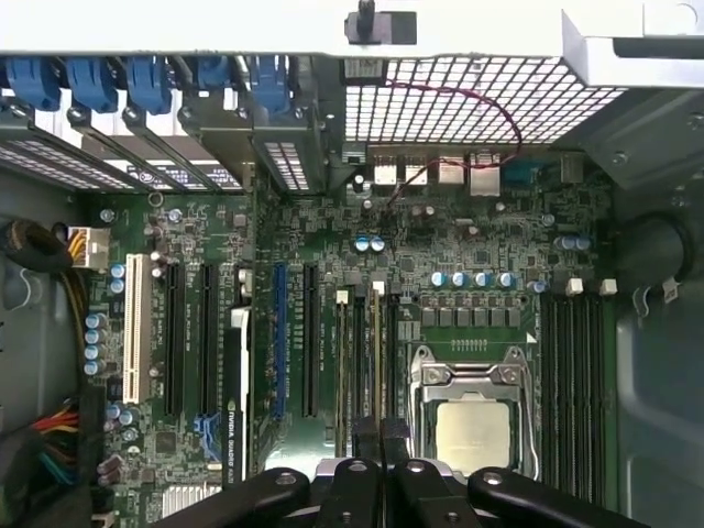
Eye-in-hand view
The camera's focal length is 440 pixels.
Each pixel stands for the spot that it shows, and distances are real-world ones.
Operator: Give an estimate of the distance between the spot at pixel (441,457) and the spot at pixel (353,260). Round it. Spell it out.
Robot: five inches
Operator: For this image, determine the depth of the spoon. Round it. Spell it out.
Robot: spoon not visible
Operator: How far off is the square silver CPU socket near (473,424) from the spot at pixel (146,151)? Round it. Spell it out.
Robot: nine inches
